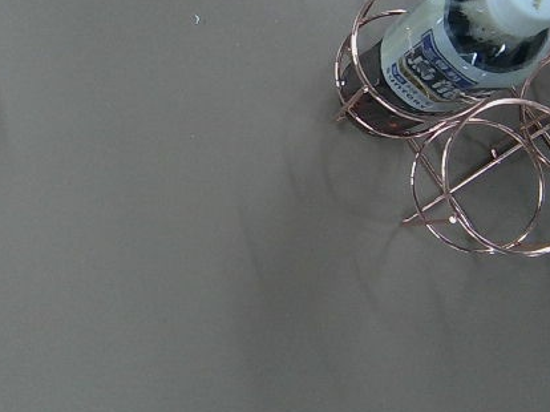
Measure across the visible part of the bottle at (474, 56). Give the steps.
True span ≈ 5.6 cm
Edge pixels: (423, 1), (504, 88)
Apparent span = √((504 - 423)² + (88 - 1)²) = 119 px
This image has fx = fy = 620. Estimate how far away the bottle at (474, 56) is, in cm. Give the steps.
Depth = focal length × true span / apparent span = 620 × 5.6 / 119 = 29.2 cm
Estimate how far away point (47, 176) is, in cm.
44.6
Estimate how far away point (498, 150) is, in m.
0.458
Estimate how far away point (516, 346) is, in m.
0.439
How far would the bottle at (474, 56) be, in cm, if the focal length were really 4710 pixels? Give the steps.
Depth = focal length × true span / apparent span = 4710 × 5.6 / 119 = 221.6 cm
